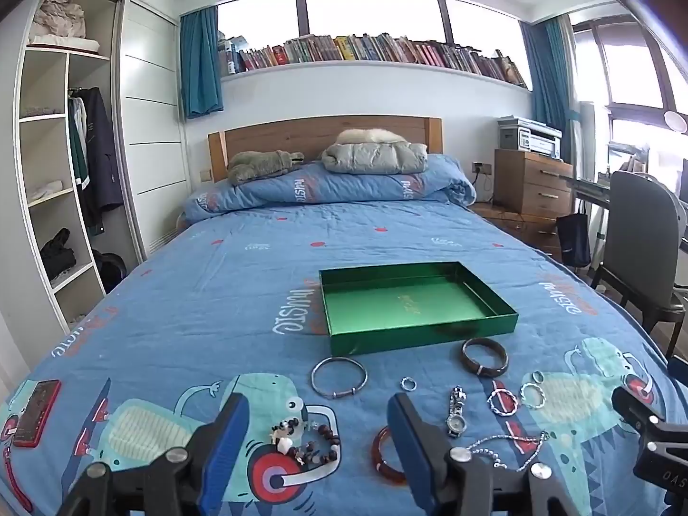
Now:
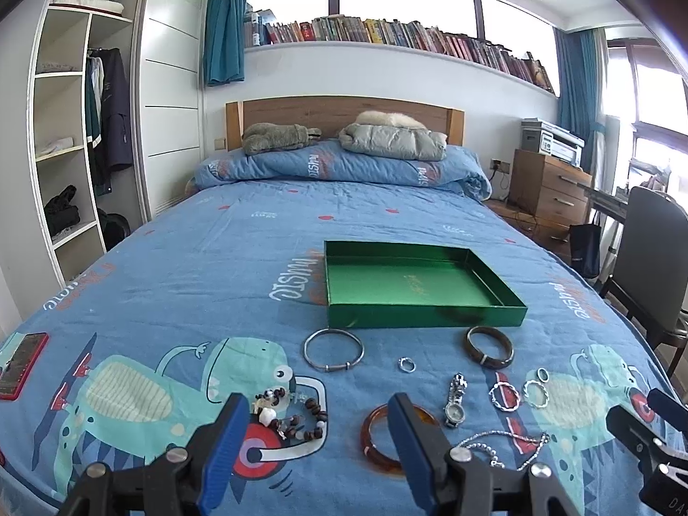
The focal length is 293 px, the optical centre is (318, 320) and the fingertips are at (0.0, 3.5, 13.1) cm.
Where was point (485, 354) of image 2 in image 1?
[481, 364]
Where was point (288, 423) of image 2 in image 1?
[305, 449]
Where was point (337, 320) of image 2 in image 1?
[339, 348]
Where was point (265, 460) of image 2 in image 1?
[287, 485]
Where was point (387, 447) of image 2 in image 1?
[395, 462]
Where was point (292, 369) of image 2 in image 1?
[302, 400]
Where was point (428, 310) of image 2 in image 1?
[424, 329]
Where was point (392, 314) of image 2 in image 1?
[390, 337]
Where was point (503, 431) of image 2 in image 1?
[503, 434]
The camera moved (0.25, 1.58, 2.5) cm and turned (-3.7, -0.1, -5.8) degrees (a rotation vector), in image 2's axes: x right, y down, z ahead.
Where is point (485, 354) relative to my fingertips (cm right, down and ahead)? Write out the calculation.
Match in image 1: (481, 364)
Lens distortion: too large to triangulate
Depth ~ 30.6 cm
Right of the camera ~ 19.8 cm
Down from the camera ~ 4.0 cm
Offset = (right, down, depth) - fingertips = (19.8, 4.0, 30.6) - (0.0, 3.5, 13.1) = (19.8, 0.5, 17.5) cm
If I closed now, would that point be between the fingertips? no
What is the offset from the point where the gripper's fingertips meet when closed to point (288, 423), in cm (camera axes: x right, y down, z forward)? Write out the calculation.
Match in image 1: (305, 449)
Lens distortion: small
Corrected for the turn = (305, 449) rotated by (3.7, 0.1, 5.8) degrees = (294, 425)
Parallax in x = 294 - 288 = 6 px, too small to triangulate
Depth ~ 26.7 cm
Right of the camera ~ -2.9 cm
Down from the camera ~ 9.9 cm
Offset = (right, down, depth) - fingertips = (-2.9, 9.9, 26.7) - (0.0, 3.5, 13.1) = (-2.9, 6.4, 13.6) cm
If I closed now, would that point be between the fingertips? no
